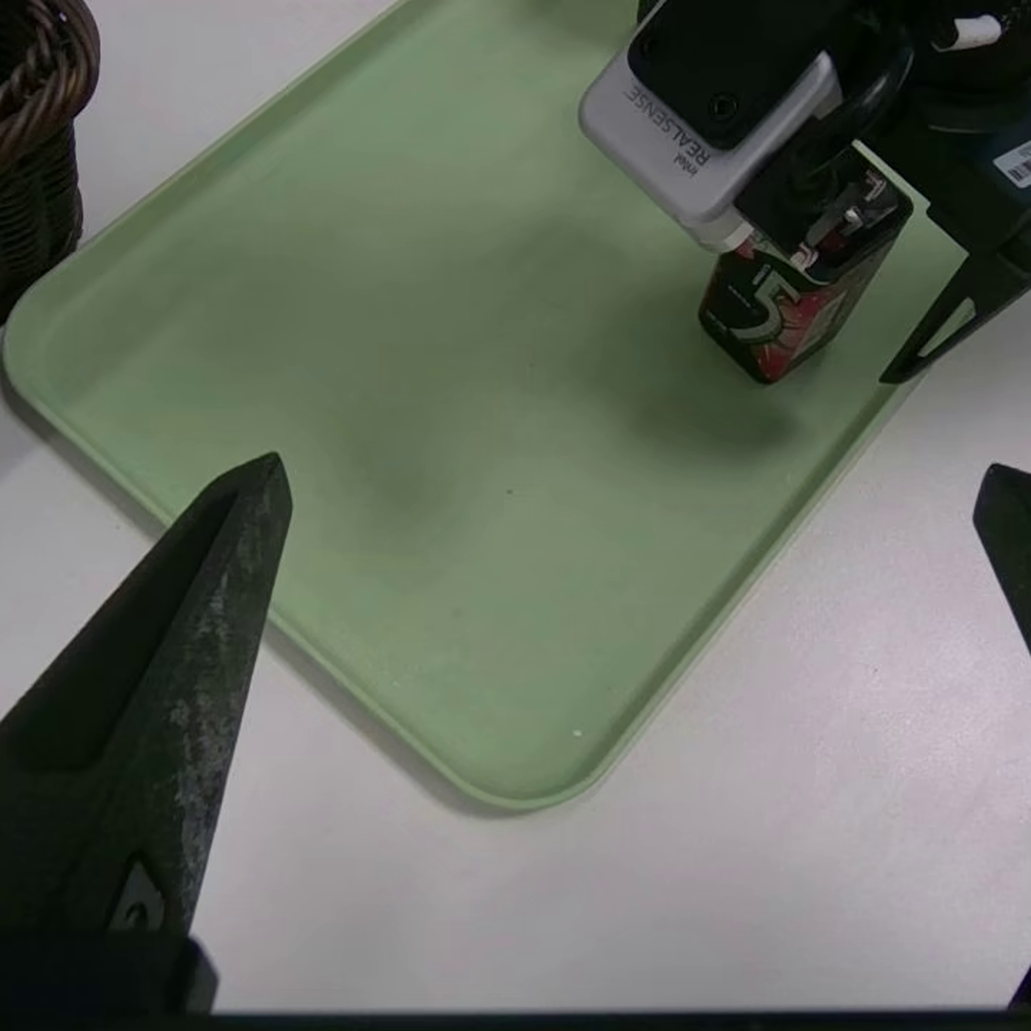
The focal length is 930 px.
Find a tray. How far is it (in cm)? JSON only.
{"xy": [393, 295], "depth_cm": 35.6}
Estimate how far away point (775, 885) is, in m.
0.29
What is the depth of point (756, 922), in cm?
28.8
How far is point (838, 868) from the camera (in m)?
0.29
